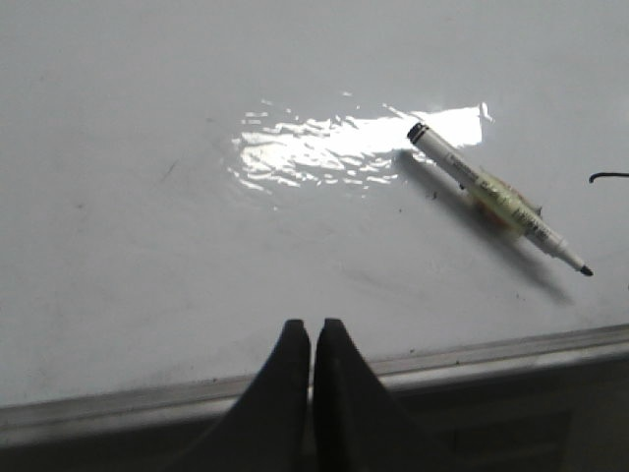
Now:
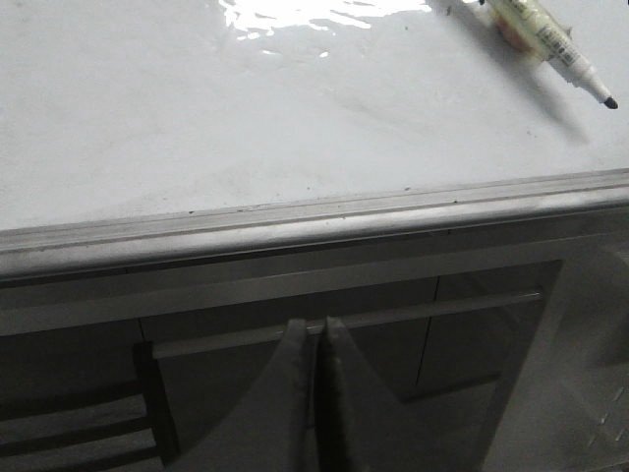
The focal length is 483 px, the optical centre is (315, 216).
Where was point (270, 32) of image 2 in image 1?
[285, 219]
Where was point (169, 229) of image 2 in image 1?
[194, 397]
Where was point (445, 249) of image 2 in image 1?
[453, 410]
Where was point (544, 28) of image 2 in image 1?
[518, 210]
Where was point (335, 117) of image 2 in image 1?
[343, 287]
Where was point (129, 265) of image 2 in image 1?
[156, 435]
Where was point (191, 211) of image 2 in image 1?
[214, 379]
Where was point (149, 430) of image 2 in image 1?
out of view
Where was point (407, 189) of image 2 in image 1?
[412, 351]
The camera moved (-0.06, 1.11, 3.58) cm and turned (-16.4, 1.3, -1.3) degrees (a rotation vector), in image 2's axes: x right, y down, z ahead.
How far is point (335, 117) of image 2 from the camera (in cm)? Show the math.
Same point in image 1: (343, 287)
Lens distortion: small
With the camera's turn undone = (343, 287) rotated by (16.4, -1.3, 1.3) degrees = (332, 148)
Shift in y = 148 - 117 = 31 px
Pixels from centre = 148 - 216 = -68 px
Depth = (focal length * move down - pixels from centre * move ahead) / shift = (483 * 1.11 - (-68) * 3.58) / 31 = (536.13 - (-243.44)) / 31 = 779.57 / 31 = 25.1 cm
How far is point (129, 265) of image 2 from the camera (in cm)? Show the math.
Same point in image 1: (156, 435)
Lens distortion: small
With the camera's turn undone = (156, 435) rotated by (16.4, -1.3, 1.3) degrees = (154, 281)
Shift in x = 154 - 129 = 25 px
Pixels from centre = 154 - 315 = -161 px
Depth = (focal length * move right - pixels from centre * move ahead) / shift = (483 * (-0.06) - (-161) * 3.58) / 25 = (-28.98 - (-576.38)) / 25 = 547.4 / 25 = 21.9 cm
